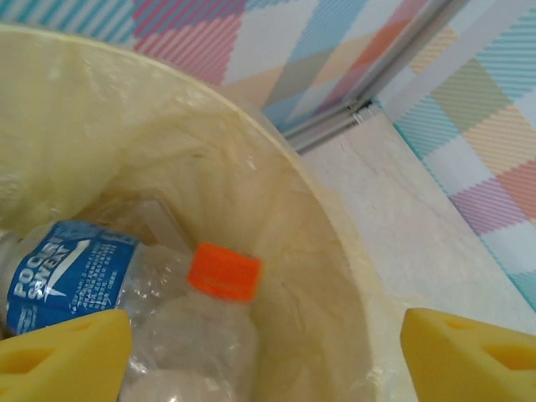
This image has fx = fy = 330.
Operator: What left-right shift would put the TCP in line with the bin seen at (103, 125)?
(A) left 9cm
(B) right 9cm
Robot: A
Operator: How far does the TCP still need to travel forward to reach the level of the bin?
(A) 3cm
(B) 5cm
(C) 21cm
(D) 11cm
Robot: D
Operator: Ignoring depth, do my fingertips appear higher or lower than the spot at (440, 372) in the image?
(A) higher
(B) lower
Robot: A
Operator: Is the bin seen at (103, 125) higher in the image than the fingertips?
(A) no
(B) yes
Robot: B
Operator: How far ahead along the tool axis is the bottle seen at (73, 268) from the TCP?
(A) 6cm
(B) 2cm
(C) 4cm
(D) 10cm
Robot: A
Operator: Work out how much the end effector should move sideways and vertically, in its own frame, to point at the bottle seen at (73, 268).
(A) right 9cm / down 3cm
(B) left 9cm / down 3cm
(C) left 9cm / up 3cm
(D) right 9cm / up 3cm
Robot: B
